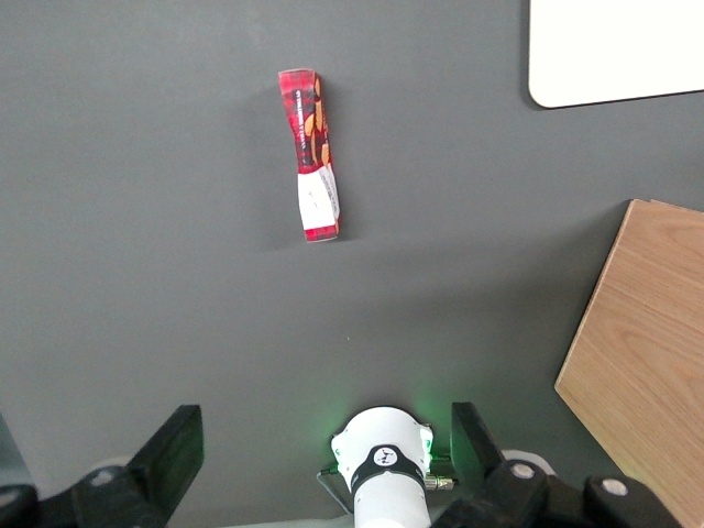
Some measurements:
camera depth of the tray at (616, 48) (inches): 23
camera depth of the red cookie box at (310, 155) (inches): 21
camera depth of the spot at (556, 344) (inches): 29
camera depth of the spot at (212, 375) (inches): 29
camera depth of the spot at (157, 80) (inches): 23
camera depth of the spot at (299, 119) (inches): 20
